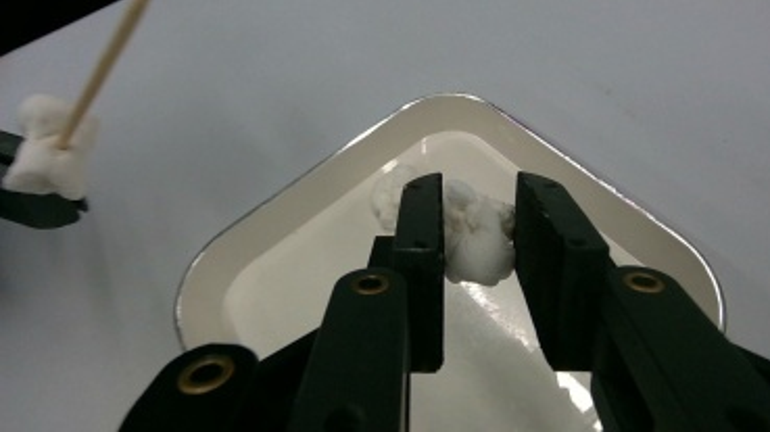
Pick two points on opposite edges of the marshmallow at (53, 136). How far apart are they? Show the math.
Actual size ≈ 2.8 cm
Opposite edges: (42, 192), (61, 100)
Size in the image = sqrt((61 - 42)^2 + (192 - 100)^2) = 94 px
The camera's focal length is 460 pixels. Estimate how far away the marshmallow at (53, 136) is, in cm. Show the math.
Distance = focal length * actual size / size in the image = 460 * 2.8 / 94 = 13.7 cm
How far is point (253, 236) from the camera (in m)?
0.19
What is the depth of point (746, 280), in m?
0.15
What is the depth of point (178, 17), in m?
0.35
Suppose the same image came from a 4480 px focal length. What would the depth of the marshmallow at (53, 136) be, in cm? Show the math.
Distance = focal length * actual size / size in the image = 4480 * 2.8 / 94 = 133.4 cm
